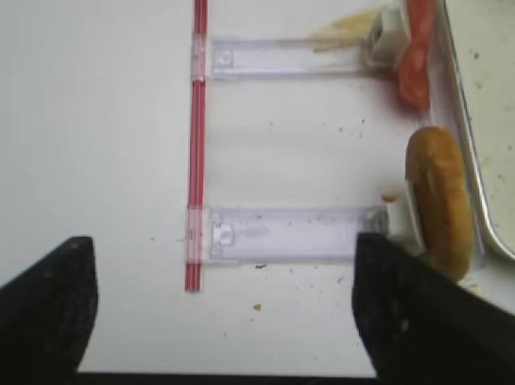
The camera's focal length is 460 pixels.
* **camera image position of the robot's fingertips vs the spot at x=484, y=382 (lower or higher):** higher
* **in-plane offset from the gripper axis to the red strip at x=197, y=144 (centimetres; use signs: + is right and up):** [-1.7, -4.3]
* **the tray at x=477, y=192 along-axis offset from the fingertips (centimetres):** 17.9
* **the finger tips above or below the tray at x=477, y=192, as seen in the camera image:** below
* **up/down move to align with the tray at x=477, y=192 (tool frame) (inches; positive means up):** -2.5
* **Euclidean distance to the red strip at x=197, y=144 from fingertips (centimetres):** 22.3
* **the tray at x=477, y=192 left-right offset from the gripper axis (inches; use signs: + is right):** 6.8
